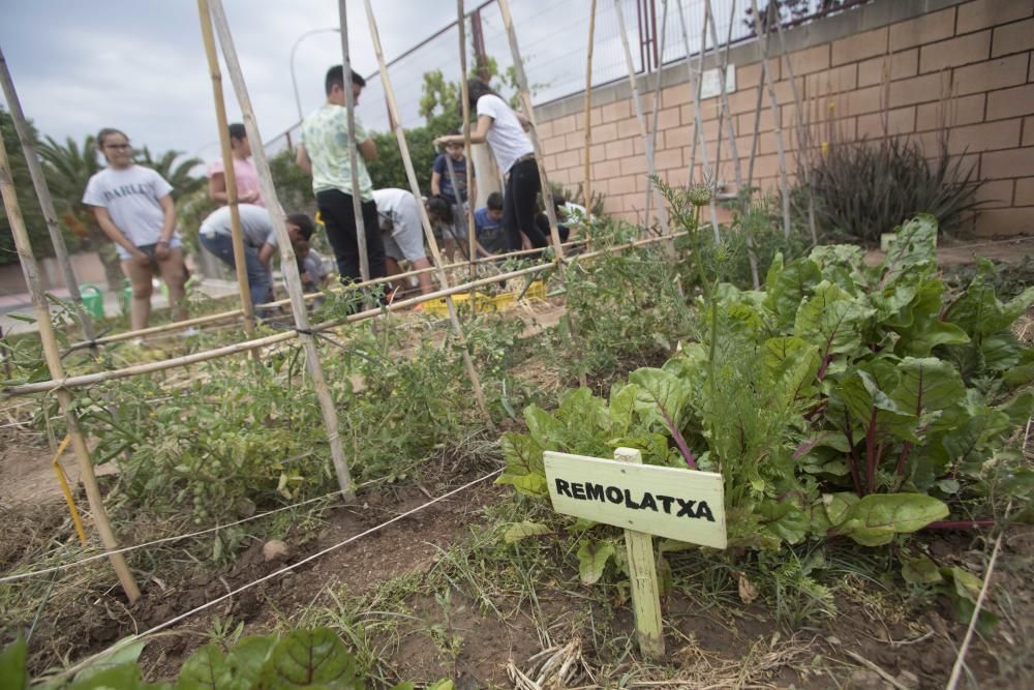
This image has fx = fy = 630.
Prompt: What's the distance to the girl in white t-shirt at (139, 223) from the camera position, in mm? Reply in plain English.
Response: From the viewpoint of this photo, the girl in white t-shirt at (139, 223) is 4225 mm away.

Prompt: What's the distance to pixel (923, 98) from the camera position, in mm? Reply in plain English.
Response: From the viewpoint of this photo, pixel (923, 98) is 4358 mm away.

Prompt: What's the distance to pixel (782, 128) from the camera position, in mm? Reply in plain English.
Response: From the viewpoint of this photo, pixel (782, 128) is 5345 mm away.

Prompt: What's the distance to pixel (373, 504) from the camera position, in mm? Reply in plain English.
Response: From the viewpoint of this photo, pixel (373, 504) is 1920 mm away.

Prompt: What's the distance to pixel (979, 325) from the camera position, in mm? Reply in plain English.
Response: From the viewpoint of this photo, pixel (979, 325) is 1844 mm away.

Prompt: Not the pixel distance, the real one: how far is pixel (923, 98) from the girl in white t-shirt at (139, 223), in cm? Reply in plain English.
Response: Measured in 3D, the distance from pixel (923, 98) to the girl in white t-shirt at (139, 223) is 543.6 cm.

